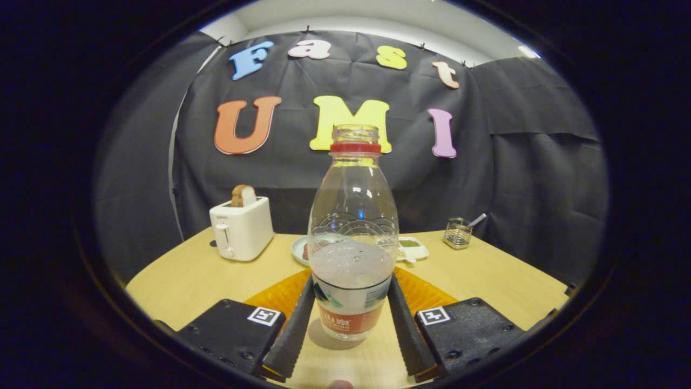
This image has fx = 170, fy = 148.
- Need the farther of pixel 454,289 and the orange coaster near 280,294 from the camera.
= pixel 454,289
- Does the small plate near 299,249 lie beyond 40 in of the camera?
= No
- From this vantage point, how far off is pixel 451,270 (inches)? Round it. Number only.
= 15
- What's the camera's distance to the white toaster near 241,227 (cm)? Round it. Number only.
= 38
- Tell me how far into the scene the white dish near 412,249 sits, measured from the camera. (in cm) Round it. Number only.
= 51
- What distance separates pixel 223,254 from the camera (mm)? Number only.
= 368
